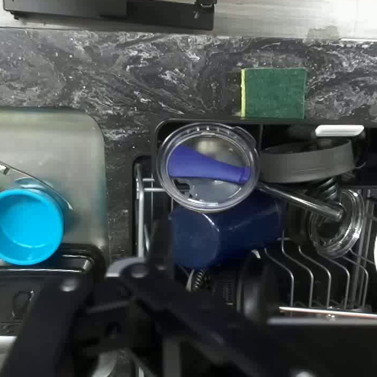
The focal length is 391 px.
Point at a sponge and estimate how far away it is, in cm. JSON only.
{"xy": [274, 93], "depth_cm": 49.3}
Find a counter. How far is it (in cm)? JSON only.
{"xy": [29, 73], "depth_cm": 45.2}
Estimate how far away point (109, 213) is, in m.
0.509
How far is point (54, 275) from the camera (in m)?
0.611
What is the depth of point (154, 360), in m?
0.108
